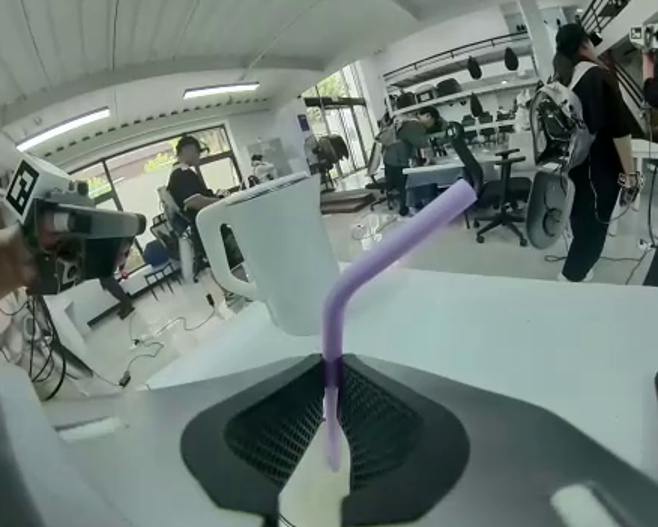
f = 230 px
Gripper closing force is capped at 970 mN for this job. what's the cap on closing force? 970 mN
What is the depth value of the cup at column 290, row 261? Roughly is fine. Around 323mm.
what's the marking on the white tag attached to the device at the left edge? black and white square fiducial marker
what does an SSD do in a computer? It stores files and programs on flash memory, even when the power is off.
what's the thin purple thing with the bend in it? a drinking straw
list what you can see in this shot A purple straw, a white mug, a white table, gripper fingers, office chairs, desks, cables and several people.
